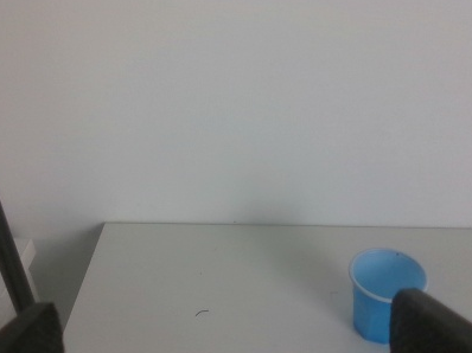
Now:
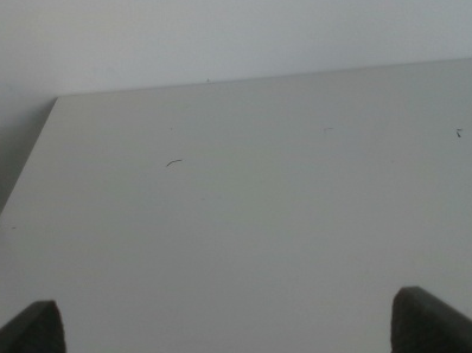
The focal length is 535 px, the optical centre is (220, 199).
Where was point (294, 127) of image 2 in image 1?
[308, 285]
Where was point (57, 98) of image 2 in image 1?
[105, 223]
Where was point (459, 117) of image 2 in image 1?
[450, 293]
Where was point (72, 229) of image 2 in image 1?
out of view
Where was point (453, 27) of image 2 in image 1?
[453, 200]
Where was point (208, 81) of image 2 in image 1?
[236, 220]
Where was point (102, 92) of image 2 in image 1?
[144, 220]
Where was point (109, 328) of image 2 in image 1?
out of view
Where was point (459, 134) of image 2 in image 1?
hidden
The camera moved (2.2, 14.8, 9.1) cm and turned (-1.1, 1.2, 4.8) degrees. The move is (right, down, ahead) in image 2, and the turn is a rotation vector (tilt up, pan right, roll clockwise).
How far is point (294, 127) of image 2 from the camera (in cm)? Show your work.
Same point in image 1: (308, 285)
Lens distortion: small
Without the rotation = (308, 285) rotated by (1.1, -1.2, -4.8) degrees = (303, 267)
Shift in y = 267 - 127 = 140 px
Pixels from centre = 267 - 199 = 68 px
Depth = (focal length * move down - pixels from centre * move ahead) / shift = (535 * 14.8 - 68 * 9.1) / 140 = (7918 - 618.8) / 140 = 7299.2 / 140 = 52.1 cm
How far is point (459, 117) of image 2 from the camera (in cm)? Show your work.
Same point in image 1: (450, 293)
Lens distortion: small
Without the rotation = (450, 293) rotated by (1.1, -1.2, -4.8) degrees = (443, 263)
Shift in y = 263 - 117 = 146 px
Pixels from centre = 263 - 199 = 64 px
Depth = (focal length * move down - pixels from centre * move ahead) / shift = (535 * 14.8 - 64 * 9.1) / 146 = (7918 - 582.4) / 146 = 7335.6 / 146 = 50.2 cm
